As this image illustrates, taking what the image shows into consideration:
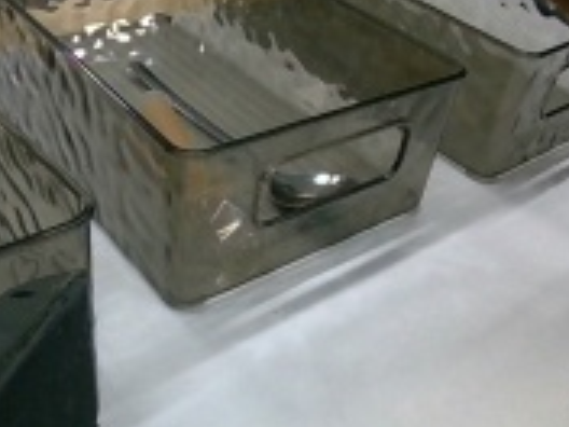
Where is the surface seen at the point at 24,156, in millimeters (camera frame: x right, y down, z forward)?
(-87, -19, 236)

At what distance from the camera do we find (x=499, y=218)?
36.6cm

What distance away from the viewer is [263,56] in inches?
17.10

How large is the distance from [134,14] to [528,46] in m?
0.278

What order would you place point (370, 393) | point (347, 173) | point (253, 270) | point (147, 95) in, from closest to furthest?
point (370, 393) → point (253, 270) → point (347, 173) → point (147, 95)

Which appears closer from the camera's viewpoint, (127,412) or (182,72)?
(127,412)

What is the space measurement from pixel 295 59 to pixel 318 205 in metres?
0.138

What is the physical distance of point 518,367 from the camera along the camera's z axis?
284 mm

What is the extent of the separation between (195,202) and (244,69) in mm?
219

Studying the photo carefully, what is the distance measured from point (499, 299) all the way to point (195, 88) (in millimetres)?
221

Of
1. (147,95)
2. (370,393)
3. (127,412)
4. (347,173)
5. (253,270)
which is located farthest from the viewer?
(147,95)

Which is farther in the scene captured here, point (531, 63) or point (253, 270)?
point (531, 63)

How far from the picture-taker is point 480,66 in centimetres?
36.5

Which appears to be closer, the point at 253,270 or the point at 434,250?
the point at 253,270

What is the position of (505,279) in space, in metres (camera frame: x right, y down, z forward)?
(0.104, 0.031, 0.326)

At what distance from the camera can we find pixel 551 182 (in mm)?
401

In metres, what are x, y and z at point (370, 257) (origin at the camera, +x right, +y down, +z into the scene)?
(0.040, 0.021, 0.328)

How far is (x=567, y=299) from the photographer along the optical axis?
0.322 m

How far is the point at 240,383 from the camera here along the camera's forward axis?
25.9cm

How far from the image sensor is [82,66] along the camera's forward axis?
276 millimetres

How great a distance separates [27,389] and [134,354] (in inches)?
7.68

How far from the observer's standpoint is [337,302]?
0.985 ft

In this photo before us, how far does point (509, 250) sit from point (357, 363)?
0.116 m
